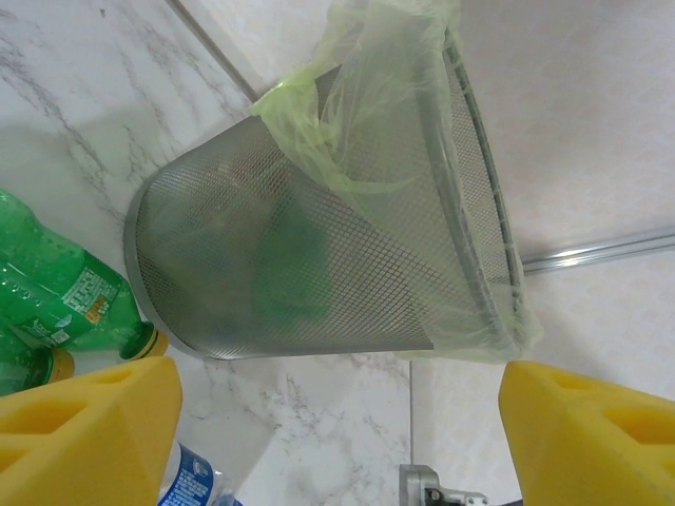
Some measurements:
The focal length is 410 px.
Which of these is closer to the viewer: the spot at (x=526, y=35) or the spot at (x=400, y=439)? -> the spot at (x=526, y=35)
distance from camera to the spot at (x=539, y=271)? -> 35.5 inches
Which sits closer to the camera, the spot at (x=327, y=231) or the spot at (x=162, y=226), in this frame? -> the spot at (x=327, y=231)
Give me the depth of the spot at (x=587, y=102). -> 22.2 inches
